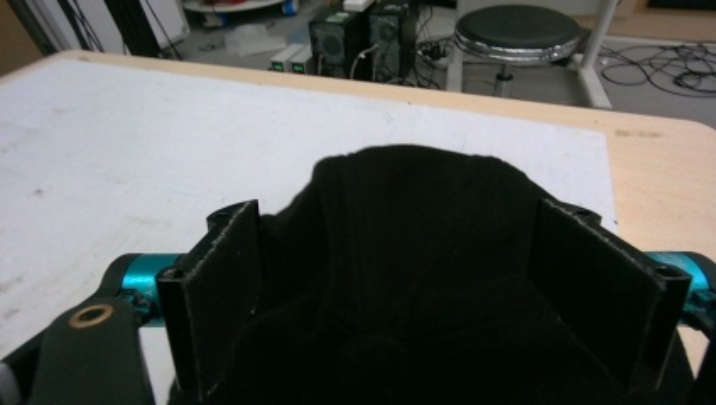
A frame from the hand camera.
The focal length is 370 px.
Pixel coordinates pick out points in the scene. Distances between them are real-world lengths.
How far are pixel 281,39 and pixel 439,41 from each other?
107.6 centimeters
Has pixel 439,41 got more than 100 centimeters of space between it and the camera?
Yep
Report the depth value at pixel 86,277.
26.8 centimeters
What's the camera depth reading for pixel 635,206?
28.8 centimeters
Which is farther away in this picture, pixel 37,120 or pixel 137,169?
Pixel 37,120
